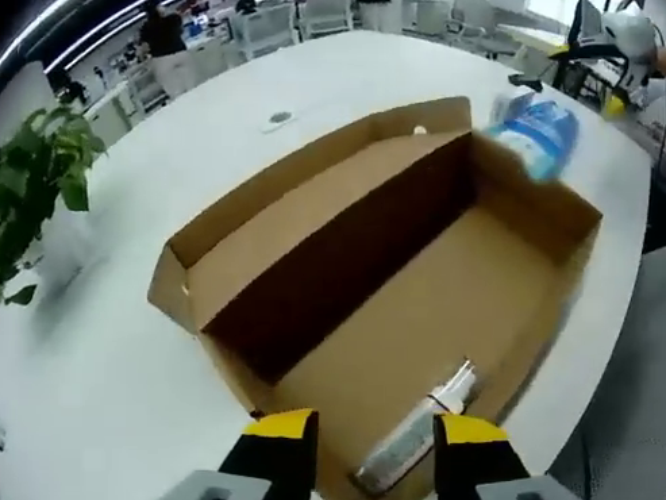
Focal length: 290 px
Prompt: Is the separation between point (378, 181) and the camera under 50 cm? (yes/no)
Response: Yes

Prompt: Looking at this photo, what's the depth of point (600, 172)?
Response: Around 31.7 cm.

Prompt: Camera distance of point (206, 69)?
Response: About 214.6 cm.

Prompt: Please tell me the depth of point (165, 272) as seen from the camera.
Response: Depth: 20.3 cm.

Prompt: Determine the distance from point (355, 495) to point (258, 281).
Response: Straight line: 14.7 cm.

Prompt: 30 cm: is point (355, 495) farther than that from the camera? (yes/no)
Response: No

